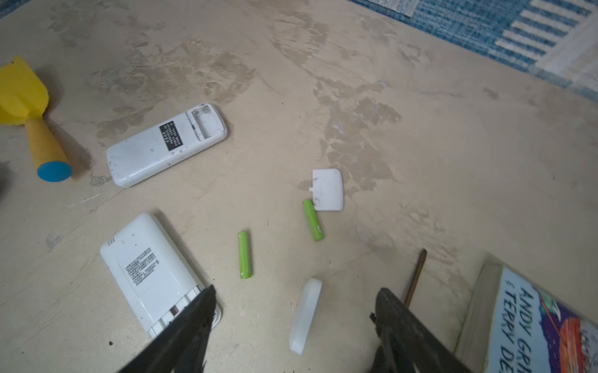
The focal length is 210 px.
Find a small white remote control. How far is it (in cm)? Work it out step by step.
Position in the image: (142, 156)
Edges: (155, 125), (174, 163)
Span in pixels = √((174 − 155)² + (163 − 125)²) = 42 px
Actual span ≈ 5.2 cm
Distance from the camera = focal length × actual span / span in pixels = 210 × 5.2 / 42 = 26.0 cm
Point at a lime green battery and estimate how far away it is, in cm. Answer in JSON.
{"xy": [308, 206], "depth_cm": 23.2}
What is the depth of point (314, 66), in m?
0.322
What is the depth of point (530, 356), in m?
0.172
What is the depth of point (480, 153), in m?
0.273
